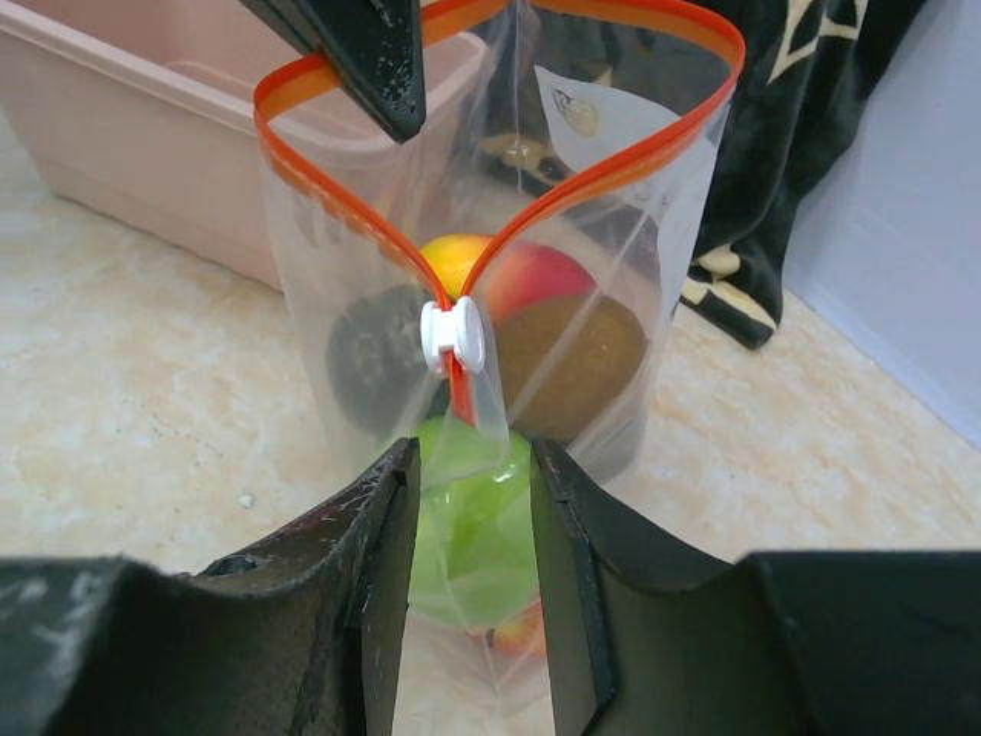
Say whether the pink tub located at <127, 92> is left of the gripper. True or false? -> true
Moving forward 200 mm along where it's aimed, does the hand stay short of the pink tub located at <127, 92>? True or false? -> true
